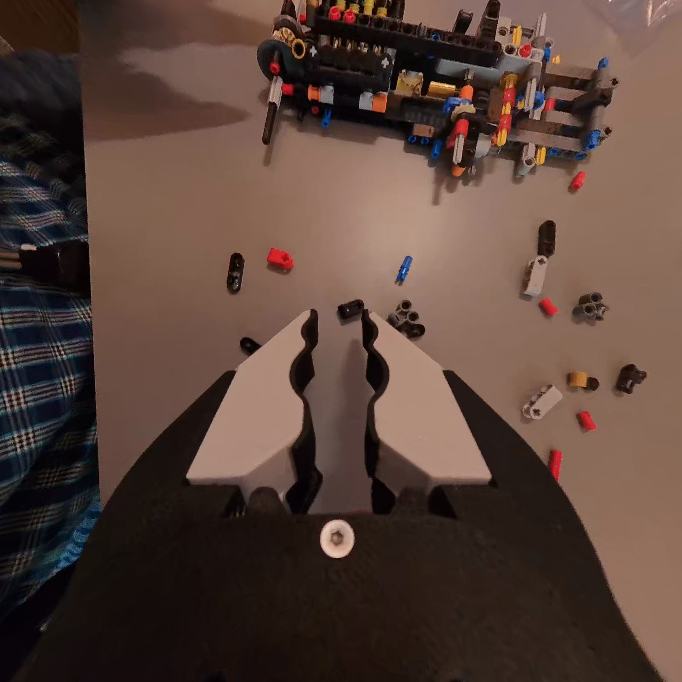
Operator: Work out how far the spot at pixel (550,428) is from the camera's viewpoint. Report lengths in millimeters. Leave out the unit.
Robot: 168
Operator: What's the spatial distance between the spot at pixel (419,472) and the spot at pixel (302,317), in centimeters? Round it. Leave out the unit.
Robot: 8
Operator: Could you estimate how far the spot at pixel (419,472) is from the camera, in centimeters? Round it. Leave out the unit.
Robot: 6
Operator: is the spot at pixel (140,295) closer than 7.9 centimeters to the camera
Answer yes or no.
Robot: no
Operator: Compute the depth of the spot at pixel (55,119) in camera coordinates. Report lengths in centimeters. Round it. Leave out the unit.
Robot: 24
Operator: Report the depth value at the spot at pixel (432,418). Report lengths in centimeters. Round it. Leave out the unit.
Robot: 8
